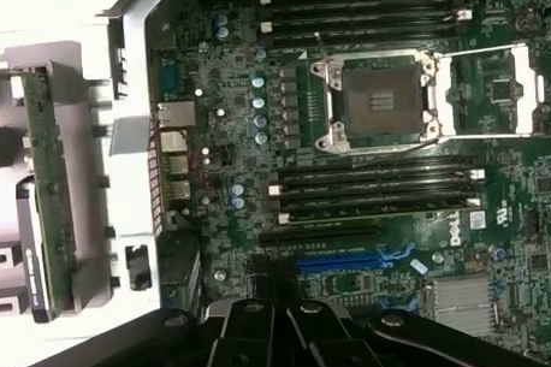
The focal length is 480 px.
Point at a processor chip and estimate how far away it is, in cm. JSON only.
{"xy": [384, 98], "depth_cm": 35.1}
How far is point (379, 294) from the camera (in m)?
0.357
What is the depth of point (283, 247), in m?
0.354
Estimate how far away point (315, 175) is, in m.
0.351
